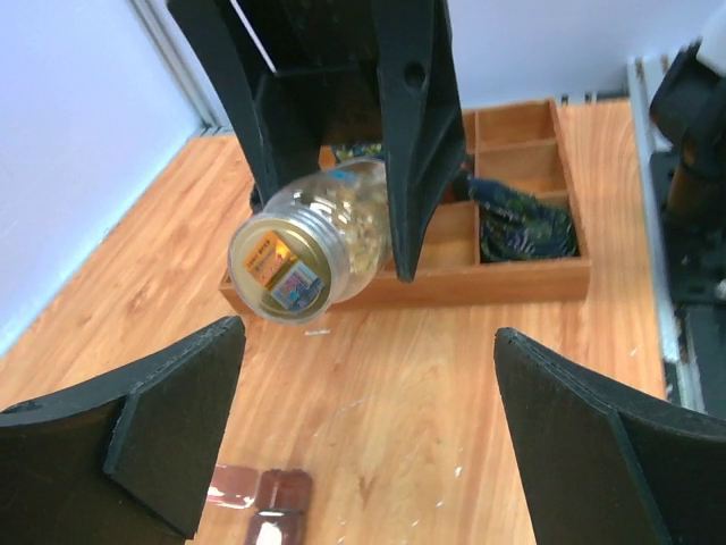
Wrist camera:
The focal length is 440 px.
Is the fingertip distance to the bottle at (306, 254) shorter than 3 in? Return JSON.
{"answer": true}
